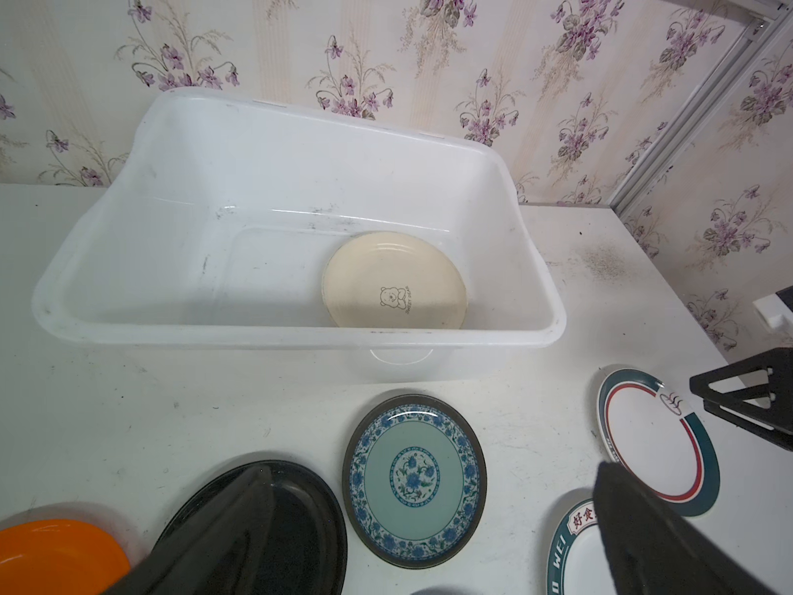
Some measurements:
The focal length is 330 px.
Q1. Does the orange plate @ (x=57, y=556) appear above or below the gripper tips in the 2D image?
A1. below

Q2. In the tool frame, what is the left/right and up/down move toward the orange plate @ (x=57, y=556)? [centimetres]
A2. left by 27.9 cm; down by 18.5 cm

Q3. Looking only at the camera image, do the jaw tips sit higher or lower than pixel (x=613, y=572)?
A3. higher

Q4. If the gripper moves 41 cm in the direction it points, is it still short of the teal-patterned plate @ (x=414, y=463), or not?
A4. no

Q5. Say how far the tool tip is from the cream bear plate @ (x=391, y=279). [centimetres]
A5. 38.2 cm

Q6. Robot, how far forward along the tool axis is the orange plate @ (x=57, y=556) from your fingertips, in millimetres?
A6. 75 mm

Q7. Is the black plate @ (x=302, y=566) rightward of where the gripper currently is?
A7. no

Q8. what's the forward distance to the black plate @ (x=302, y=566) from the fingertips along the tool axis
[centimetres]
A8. 9.3 cm

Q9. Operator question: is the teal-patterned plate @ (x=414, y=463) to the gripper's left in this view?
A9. yes

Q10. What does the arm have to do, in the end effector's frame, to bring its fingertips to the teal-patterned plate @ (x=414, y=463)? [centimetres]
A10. left by 2.4 cm; down by 22.6 cm; forward by 18.0 cm

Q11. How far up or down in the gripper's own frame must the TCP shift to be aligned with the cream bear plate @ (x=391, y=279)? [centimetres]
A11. down by 10.6 cm

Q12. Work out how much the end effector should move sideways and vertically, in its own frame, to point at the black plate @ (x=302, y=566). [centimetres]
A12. left by 11.5 cm; down by 23.6 cm

